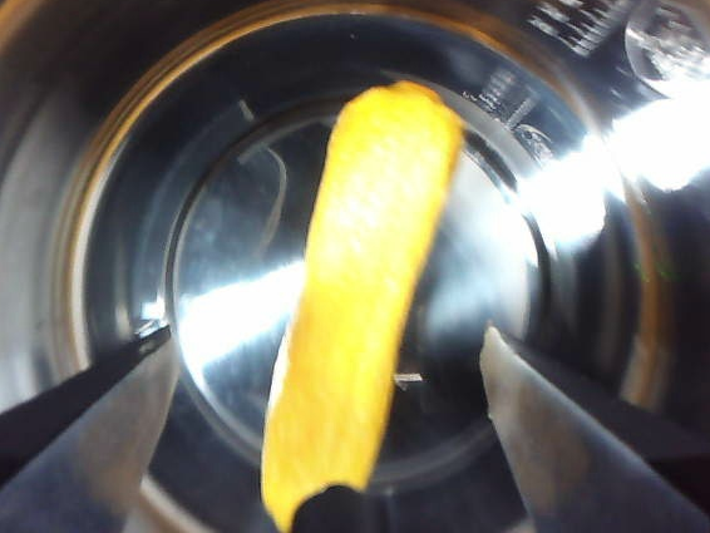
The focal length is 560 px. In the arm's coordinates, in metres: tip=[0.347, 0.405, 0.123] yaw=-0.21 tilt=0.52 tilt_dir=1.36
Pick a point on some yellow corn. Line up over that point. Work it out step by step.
Yellow corn: pixel (364, 295)
Spot straight below the gripper: (328, 337)
Error right in the picture ≈ 0.010 m
Error up in the picture ≈ 0.011 m
Picture right, in the arm's axes = (cos(yaw), sin(yaw)) = (cos(-0.21), sin(-0.21)) = (0.978, -0.208)
Picture up, in the arm's axes = (-sin(yaw), cos(yaw)) = (0.208, 0.978)
Move = error right × picture right + error up × picture up = 0.010 × (0.978, -0.208) + 0.011 × (0.208, 0.978) = (0.012, 0.009) m
Target = tip + move = (0.347, 0.405) + (0.012, 0.009) = (0.359, 0.414) m
Distance to move = √(0.012² + 0.009²) = 0.015 m
Already lined up (within 0.02 m)? 0.015 < 0.02, so yes
